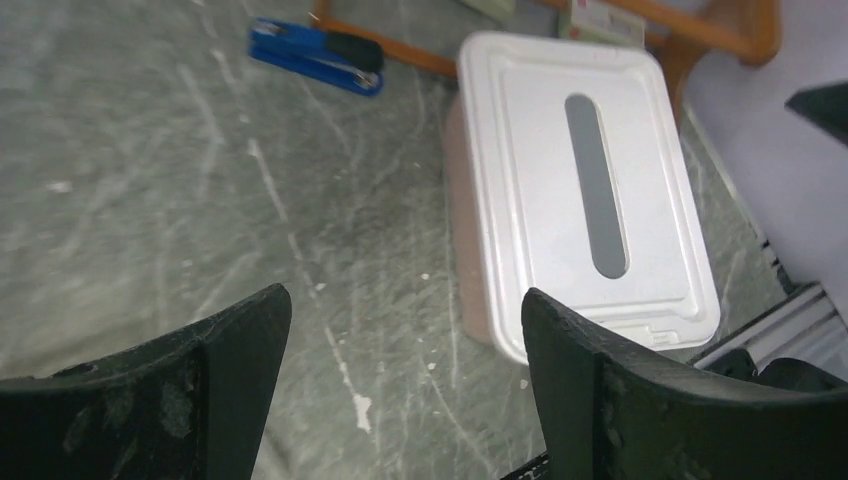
- The blue stapler — how wide is it in reality?
- approx. 5.0cm
- Okay, and how long is the blue stapler?
- approx. 14.1cm
- What's farther from the viewpoint: the blue stapler or the white plastic storage-box lid?
- the blue stapler
